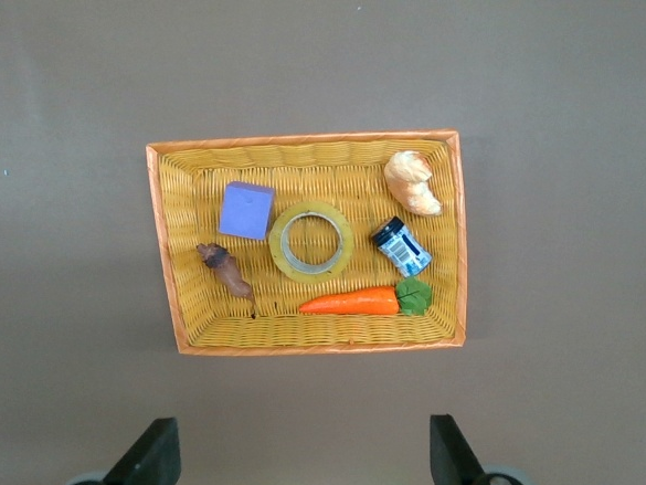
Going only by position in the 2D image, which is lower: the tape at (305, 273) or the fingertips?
The fingertips are lower in the 2D image.
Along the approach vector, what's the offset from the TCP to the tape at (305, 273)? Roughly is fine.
43 centimeters forward.
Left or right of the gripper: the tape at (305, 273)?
Easy: left.
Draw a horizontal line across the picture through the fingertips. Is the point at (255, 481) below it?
Yes.
